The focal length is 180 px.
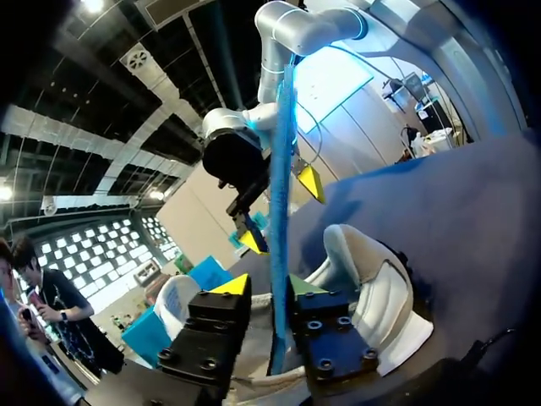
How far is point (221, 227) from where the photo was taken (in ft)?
7.94

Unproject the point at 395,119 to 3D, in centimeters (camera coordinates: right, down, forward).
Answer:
(196.3, -136.3, 202.0)

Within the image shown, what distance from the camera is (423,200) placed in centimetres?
21.1

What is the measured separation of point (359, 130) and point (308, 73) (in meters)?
1.08

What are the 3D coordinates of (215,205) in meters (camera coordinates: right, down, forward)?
(-0.728, -0.019, 2.384)

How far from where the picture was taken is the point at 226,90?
5.29 metres

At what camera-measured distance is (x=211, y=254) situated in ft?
8.04

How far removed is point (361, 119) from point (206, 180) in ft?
7.66

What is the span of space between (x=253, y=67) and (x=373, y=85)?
4510 millimetres

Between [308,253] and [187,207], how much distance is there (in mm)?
2376

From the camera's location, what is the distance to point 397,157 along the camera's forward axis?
2114 mm

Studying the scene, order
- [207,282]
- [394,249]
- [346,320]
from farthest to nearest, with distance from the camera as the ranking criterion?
[207,282] → [394,249] → [346,320]

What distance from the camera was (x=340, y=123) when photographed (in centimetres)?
205.7

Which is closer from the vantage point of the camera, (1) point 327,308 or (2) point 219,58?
(1) point 327,308

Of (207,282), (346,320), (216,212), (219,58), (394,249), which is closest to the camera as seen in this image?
(346,320)

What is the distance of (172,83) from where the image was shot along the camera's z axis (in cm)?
381.1

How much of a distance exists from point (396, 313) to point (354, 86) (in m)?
1.99

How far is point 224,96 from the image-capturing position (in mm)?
5559

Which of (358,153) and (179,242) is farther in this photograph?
(179,242)

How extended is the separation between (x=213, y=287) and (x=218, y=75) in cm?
626.8

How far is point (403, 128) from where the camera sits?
1.85 meters

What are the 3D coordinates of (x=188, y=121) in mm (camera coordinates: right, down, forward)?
(-2934, -3148, 5541)
